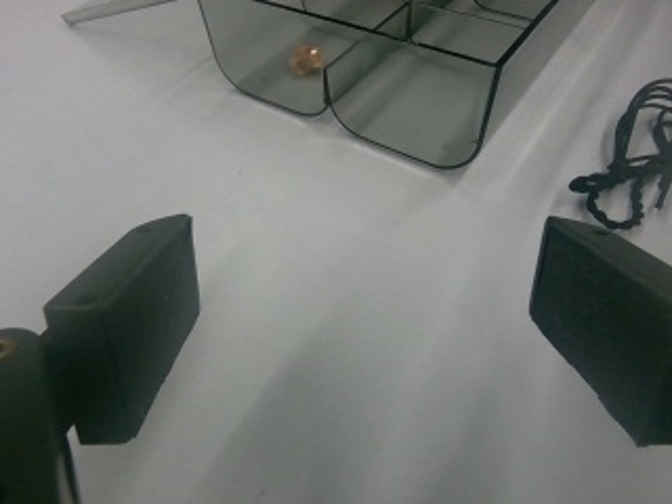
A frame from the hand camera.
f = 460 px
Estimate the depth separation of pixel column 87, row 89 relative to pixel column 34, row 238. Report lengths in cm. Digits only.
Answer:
5.8
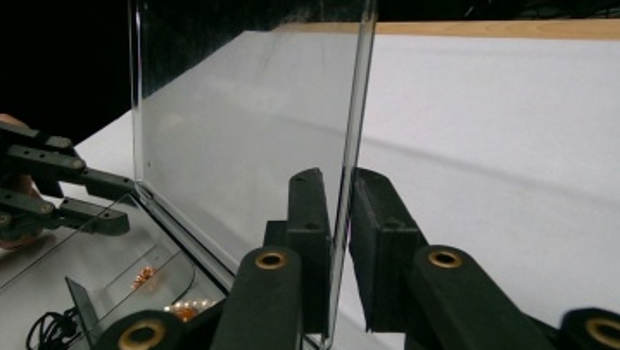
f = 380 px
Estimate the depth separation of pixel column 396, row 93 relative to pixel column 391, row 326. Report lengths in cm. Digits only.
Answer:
22.3
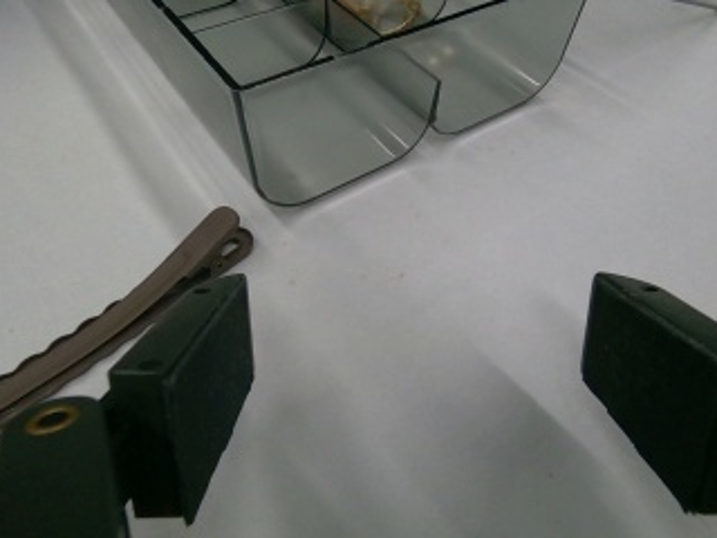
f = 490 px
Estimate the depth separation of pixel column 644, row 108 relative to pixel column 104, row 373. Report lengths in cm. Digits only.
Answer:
6.6
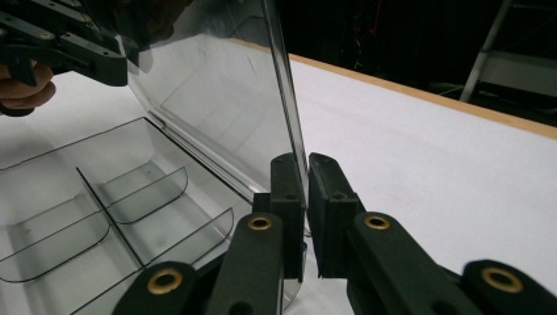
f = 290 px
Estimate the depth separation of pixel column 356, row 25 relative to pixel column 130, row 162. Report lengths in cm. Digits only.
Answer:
160.3
